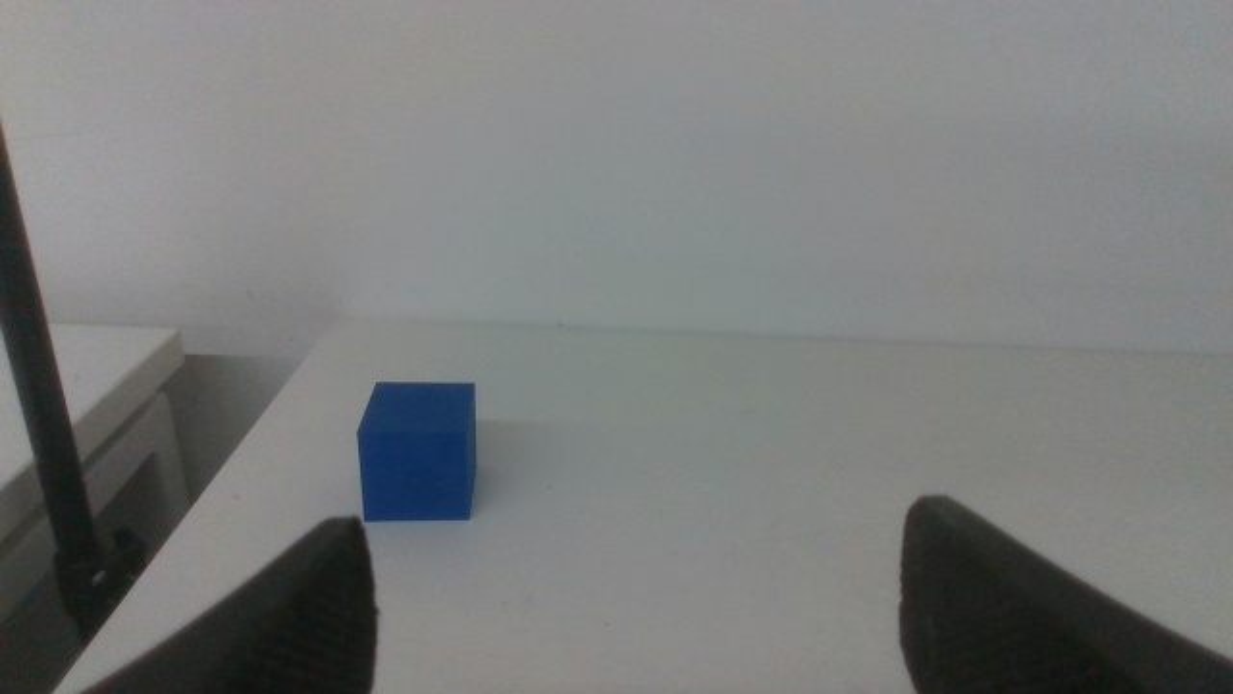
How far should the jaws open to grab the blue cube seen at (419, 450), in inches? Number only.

2.1

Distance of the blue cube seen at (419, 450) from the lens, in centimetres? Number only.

41.8

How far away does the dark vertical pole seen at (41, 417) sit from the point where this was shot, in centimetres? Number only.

44.1

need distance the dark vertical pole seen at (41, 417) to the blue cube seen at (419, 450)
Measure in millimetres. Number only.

197

